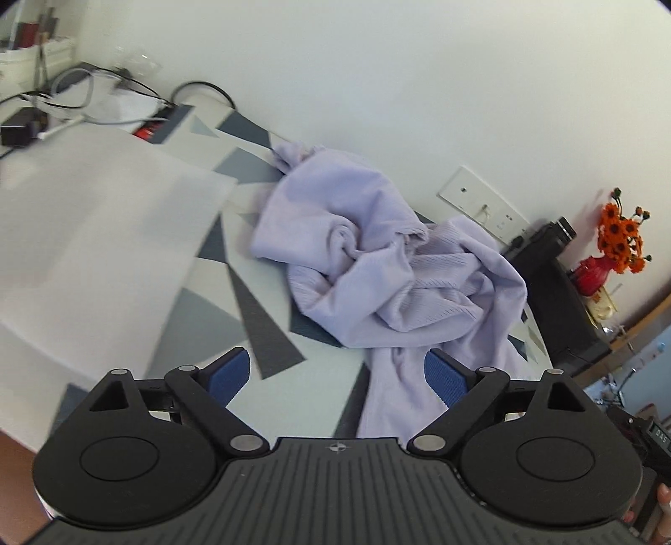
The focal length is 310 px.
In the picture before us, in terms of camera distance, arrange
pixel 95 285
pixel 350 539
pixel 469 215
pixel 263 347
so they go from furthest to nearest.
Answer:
pixel 469 215, pixel 263 347, pixel 95 285, pixel 350 539

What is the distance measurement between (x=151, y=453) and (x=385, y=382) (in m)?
0.29

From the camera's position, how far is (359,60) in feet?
1.49

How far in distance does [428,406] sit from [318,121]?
50.8cm

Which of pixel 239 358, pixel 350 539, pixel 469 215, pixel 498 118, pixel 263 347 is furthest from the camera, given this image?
pixel 469 215

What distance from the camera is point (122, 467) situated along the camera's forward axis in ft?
0.14

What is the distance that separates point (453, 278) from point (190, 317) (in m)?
0.30

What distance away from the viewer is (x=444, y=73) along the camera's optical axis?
46.5cm

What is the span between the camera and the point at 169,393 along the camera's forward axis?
7.9cm

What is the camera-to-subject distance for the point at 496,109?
51.0cm

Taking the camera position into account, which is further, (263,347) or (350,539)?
(263,347)

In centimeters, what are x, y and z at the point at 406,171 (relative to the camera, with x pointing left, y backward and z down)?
(-14.5, -62.0, -21.9)

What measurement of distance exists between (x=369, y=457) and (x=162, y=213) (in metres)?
0.32

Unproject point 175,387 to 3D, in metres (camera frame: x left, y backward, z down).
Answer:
(0.047, -0.078, 0.032)

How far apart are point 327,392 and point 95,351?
8.22 inches

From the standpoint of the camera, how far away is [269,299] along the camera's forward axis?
31.5cm

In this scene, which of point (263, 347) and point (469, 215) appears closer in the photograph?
point (263, 347)

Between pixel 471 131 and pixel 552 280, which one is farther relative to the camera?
pixel 552 280

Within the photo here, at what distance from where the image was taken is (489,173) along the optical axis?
2.042 ft

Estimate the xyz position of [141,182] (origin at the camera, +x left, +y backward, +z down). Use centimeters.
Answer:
(22.8, -30.2, -10.9)

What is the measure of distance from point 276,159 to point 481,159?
0.43 m

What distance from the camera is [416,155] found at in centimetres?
59.3

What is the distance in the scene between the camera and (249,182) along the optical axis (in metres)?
0.42
